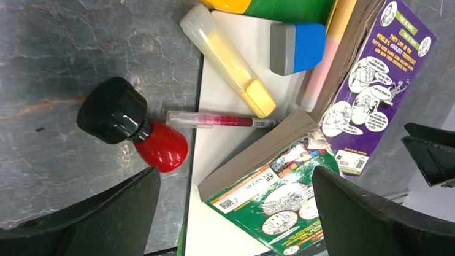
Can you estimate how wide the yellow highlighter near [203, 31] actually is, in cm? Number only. 2.3
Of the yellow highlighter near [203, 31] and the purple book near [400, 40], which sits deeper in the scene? purple book
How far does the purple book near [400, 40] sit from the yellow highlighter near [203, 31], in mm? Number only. 222
